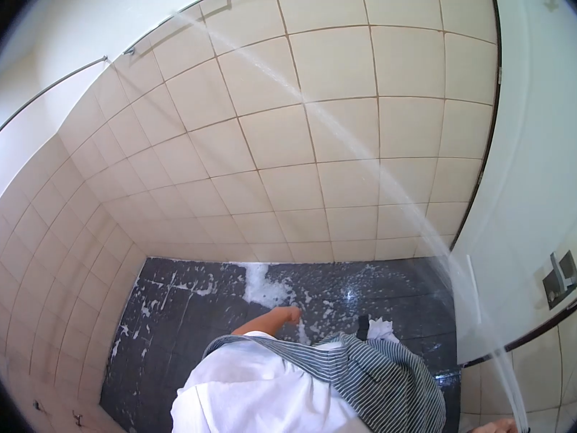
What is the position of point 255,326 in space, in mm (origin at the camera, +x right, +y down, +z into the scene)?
(-73, 233, 432)

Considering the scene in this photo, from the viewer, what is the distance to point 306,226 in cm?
140.2

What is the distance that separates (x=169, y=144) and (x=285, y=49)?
827 mm

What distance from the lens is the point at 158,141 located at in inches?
43.23

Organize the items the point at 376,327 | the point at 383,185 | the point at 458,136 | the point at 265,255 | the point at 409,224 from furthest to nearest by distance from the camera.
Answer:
the point at 265,255 → the point at 409,224 → the point at 383,185 → the point at 458,136 → the point at 376,327

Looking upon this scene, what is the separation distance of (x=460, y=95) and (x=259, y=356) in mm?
1107

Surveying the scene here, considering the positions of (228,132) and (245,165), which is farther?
(245,165)

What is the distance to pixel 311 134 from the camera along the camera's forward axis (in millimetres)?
938

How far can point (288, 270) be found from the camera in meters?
1.70

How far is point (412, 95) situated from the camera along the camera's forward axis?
702 millimetres

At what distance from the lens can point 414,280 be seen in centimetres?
141.6

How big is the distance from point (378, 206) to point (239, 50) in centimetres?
106.6

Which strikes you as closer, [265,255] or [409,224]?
[409,224]

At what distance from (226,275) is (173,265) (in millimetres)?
775

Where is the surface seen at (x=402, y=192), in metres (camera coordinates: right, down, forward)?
(0.609, -0.133, 1.082)

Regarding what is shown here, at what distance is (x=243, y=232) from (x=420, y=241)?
126.1 centimetres

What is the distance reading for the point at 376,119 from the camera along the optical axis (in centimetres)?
82.9

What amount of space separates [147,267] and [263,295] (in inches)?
64.58

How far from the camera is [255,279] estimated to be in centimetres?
171.0

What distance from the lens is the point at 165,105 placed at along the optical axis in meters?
0.91

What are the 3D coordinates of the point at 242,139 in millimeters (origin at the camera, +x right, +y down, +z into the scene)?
(-224, -370, 1017)

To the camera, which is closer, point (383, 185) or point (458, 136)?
point (458, 136)

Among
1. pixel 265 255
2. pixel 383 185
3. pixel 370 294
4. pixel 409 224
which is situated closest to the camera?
pixel 383 185
